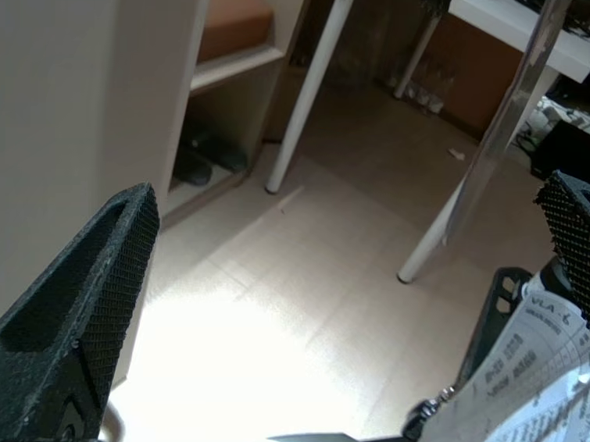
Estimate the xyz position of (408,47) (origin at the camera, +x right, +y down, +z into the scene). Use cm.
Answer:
(47.9, -73.2, 212.2)

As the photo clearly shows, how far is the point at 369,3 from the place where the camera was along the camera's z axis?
1.913 metres

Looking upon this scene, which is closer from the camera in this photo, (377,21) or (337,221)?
(337,221)

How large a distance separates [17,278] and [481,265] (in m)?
1.402

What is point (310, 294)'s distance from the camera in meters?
1.288

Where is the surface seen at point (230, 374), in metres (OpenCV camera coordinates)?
(-0.133, 0.320, 1.060)

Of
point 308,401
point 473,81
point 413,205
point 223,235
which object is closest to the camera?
point 308,401

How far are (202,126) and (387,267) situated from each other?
66.4 cm

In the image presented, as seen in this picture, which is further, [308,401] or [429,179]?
[429,179]

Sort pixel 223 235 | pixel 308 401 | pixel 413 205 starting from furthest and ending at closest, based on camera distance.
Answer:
pixel 413 205 > pixel 223 235 > pixel 308 401

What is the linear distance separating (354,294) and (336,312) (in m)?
0.089

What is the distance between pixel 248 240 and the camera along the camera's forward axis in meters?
1.345

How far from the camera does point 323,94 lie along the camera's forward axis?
6.654ft

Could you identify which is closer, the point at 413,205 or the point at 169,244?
the point at 169,244

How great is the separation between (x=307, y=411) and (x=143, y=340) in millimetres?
369

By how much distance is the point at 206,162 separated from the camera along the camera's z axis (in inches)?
54.90

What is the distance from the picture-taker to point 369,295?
1351 mm

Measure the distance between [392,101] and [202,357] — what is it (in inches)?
58.87

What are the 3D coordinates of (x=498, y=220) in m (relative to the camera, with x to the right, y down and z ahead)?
(0.738, 0.000, 1.824)

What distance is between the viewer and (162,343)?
105.3cm

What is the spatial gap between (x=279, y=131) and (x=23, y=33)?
133.3 cm

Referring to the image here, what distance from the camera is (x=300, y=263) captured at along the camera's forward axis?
134.8 cm

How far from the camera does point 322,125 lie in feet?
6.085
